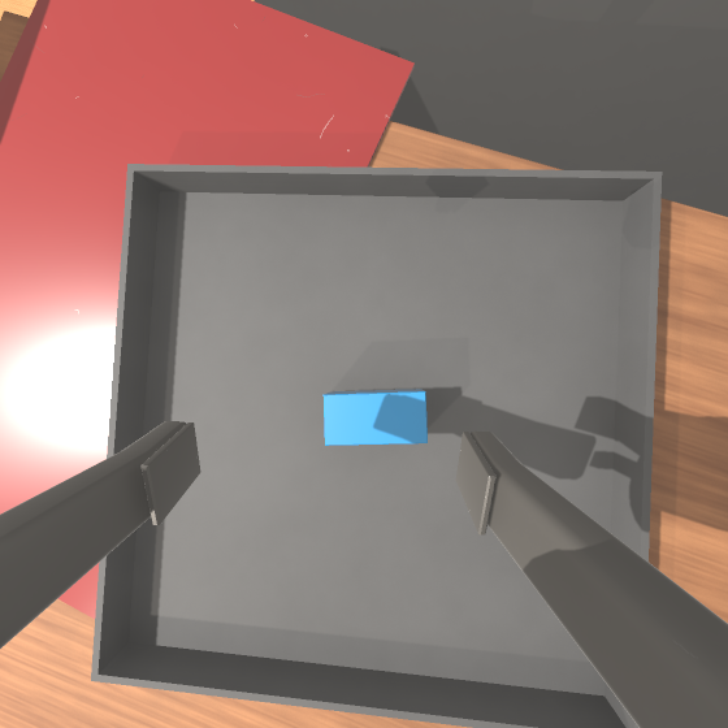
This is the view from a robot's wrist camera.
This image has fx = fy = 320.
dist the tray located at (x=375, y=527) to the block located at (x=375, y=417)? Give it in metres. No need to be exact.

0.08 meters

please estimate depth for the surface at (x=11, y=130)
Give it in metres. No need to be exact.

0.23 meters

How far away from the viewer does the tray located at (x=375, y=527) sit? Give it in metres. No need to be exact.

0.21 meters

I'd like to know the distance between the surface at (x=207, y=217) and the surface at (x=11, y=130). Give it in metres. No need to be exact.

0.17 meters

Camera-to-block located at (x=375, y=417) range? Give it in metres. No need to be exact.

0.18 meters

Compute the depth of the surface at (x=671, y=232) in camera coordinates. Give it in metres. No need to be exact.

0.21 meters

